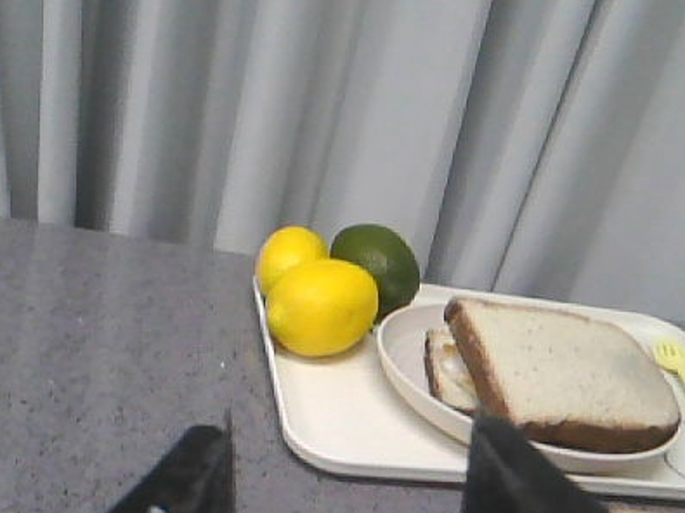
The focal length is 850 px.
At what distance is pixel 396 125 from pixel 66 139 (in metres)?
0.262

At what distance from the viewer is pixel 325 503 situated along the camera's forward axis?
16.45 inches

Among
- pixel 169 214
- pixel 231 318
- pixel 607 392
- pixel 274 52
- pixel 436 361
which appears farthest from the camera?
pixel 169 214

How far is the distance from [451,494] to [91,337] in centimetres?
23.9

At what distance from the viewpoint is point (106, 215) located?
714mm

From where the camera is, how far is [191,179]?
2.370 feet

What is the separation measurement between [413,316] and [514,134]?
0.654 feet

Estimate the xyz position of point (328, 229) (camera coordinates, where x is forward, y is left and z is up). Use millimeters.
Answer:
(757, 12, 24)

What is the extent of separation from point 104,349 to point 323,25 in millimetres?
322

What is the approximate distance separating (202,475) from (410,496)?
14.20 inches

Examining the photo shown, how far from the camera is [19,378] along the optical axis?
46.5 cm

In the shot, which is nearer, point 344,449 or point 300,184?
point 344,449

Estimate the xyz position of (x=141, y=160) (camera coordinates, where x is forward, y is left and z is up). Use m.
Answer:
(0.680, 0.160, 0.076)

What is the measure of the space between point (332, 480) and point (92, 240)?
1.064 feet

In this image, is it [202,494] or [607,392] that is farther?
[607,392]

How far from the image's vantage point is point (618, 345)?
558 mm

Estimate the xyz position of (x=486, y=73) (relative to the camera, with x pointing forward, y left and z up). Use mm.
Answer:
(708, -119, 151)

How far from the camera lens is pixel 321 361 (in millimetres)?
556

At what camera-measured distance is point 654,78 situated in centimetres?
74.4

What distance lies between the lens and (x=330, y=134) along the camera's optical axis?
0.734m

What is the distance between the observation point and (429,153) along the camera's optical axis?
707 millimetres

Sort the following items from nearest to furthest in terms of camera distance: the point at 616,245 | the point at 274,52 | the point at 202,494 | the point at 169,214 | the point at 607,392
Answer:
the point at 202,494 < the point at 607,392 < the point at 274,52 < the point at 169,214 < the point at 616,245

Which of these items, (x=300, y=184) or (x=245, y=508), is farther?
(x=300, y=184)
